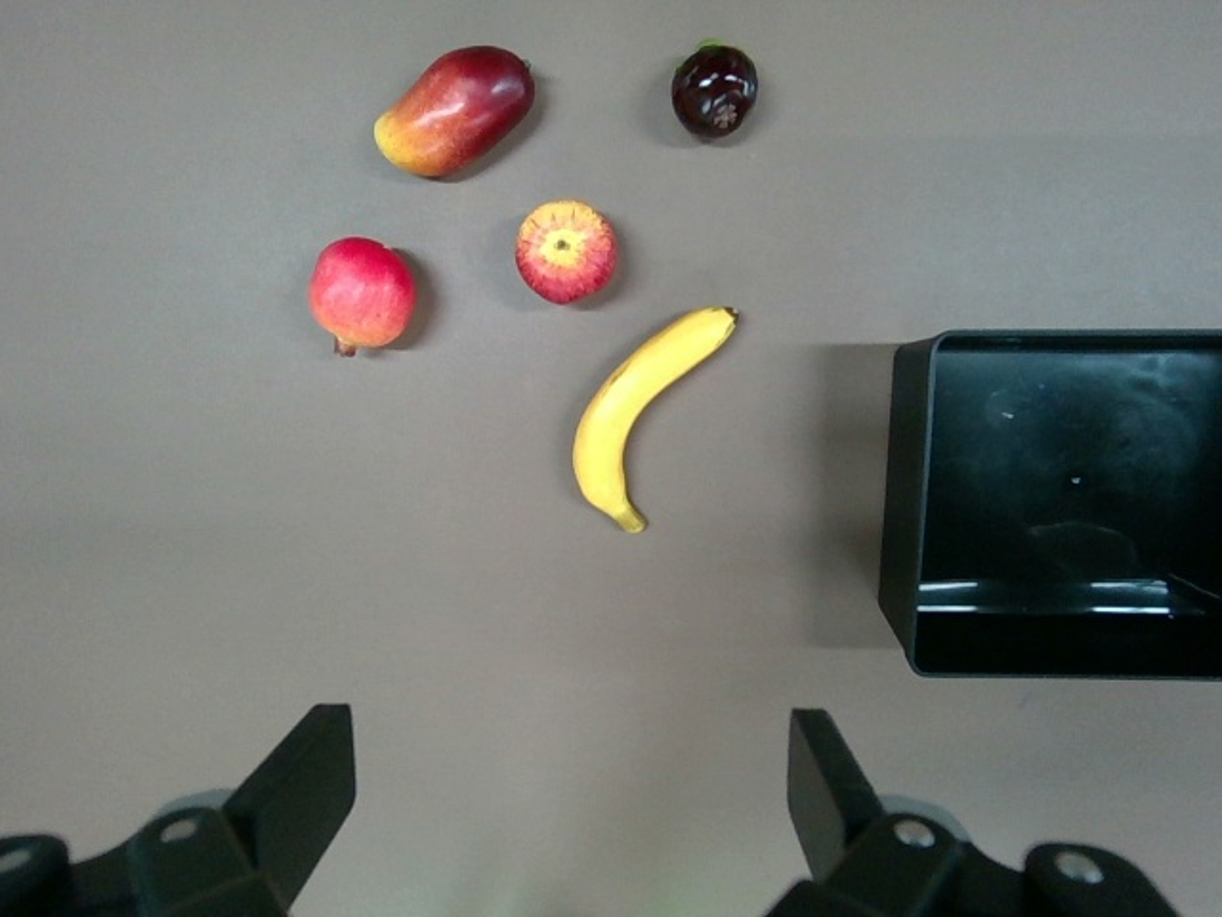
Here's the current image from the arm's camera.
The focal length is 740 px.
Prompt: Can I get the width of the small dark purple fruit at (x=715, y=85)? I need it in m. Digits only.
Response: 0.059

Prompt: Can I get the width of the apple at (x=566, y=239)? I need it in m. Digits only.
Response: 0.070

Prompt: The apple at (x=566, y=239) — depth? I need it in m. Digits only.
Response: 0.516

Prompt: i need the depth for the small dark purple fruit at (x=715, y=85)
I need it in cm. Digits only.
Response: 50.6

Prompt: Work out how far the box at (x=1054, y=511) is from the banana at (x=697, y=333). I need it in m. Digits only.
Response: 0.329

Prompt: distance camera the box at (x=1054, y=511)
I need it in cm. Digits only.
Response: 59.8

